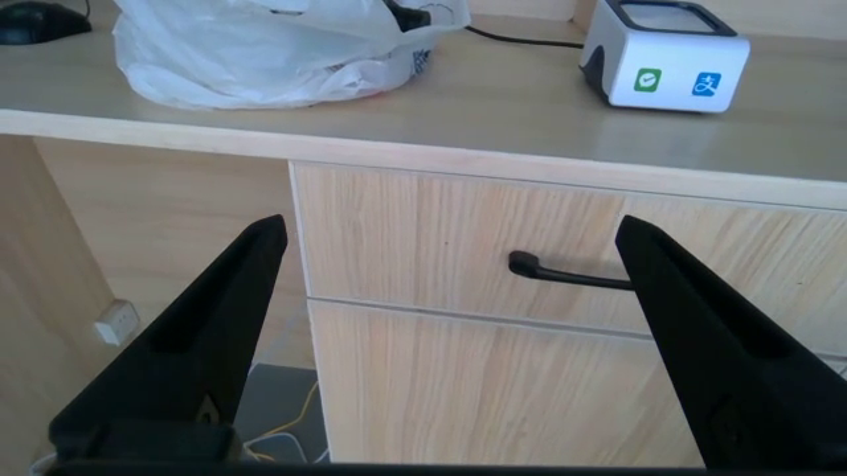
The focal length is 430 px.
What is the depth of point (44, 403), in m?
0.970
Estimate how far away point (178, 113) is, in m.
0.306
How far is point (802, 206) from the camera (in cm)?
27.7
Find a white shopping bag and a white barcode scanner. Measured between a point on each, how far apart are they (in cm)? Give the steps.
White shopping bag: at (265, 52), depth ≈ 27.9 cm
White barcode scanner: at (666, 69), depth ≈ 32.2 cm
Offset across the image ≈ 28.6 cm
Depth offset = 32.2 - 27.9 = 4.3 cm
Total distance = √(offset across the image² + depth offset²) = √(28.6² + 4.3²) = 28.9 cm
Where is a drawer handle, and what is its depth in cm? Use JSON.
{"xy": [569, 274], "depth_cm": 32.2}
